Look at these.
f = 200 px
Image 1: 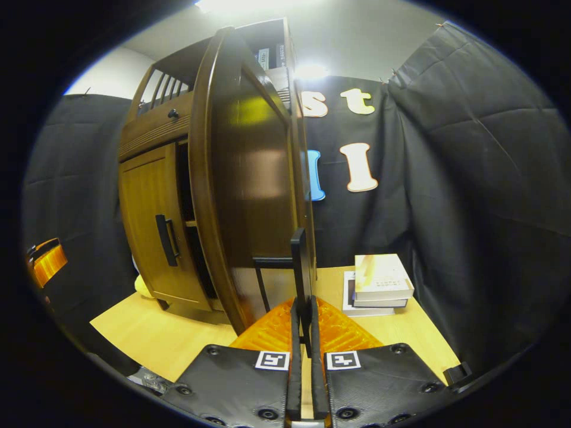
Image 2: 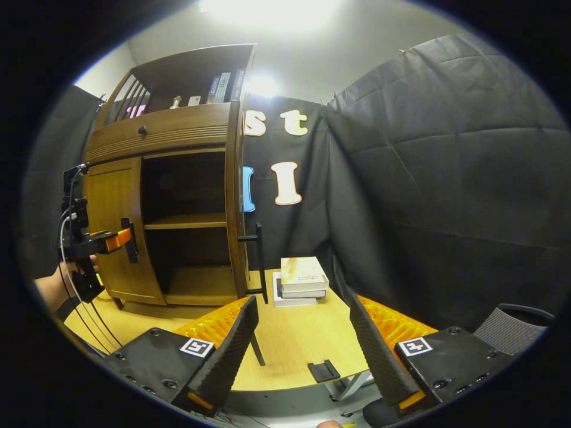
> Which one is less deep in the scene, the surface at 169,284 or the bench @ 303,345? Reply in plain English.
The bench @ 303,345 is in front.
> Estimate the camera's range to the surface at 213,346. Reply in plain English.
Around 6.6 cm.
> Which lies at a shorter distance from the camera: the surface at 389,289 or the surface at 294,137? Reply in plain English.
It's the surface at 389,289.
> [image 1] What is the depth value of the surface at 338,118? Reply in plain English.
Close to 78.7 cm.
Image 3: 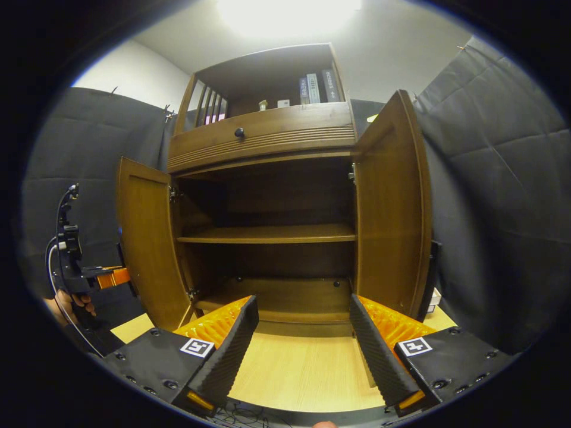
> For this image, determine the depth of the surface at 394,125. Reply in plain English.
The depth is 16.3 cm.
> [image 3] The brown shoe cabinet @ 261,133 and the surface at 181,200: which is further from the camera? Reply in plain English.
The surface at 181,200, by depth.
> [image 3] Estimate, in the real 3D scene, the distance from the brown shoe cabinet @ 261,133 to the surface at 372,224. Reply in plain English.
Just about 34.8 cm.
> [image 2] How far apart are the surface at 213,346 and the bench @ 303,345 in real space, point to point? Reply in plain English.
It comes to 51.4 cm.
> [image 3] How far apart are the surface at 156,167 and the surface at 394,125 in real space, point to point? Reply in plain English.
Just about 127.5 cm.
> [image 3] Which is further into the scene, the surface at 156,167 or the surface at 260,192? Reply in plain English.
The surface at 156,167 is the more distant one.
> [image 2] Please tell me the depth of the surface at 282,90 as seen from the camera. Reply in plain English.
The depth is 116.8 cm.
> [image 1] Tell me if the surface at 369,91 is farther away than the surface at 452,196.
yes
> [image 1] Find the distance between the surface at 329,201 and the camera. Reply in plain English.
85.2 cm, roughly.
